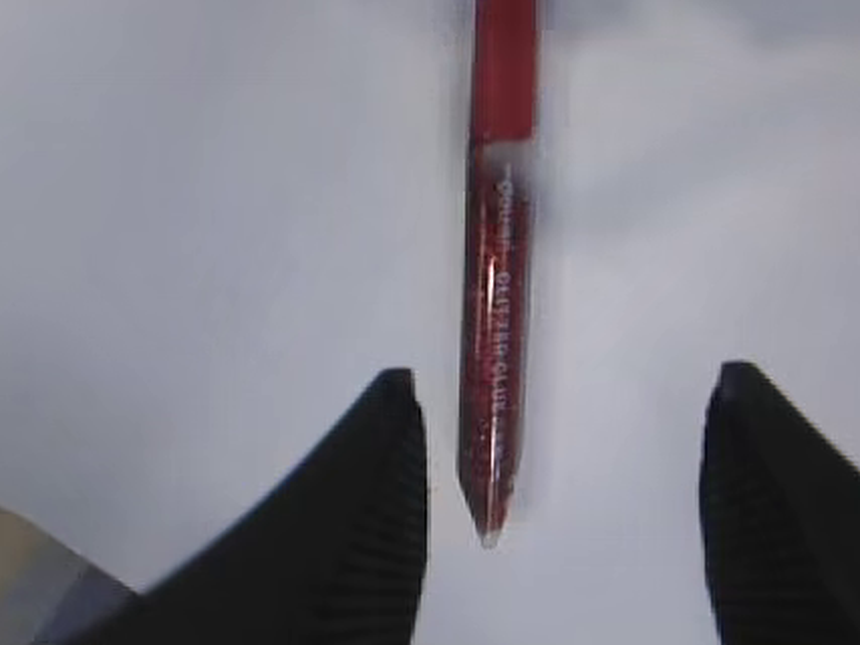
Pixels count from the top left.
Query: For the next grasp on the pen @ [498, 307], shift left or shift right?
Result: left
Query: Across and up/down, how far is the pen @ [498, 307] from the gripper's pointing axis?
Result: left: 1 cm, then down: 4 cm
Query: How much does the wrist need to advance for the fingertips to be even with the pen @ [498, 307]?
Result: 9 cm
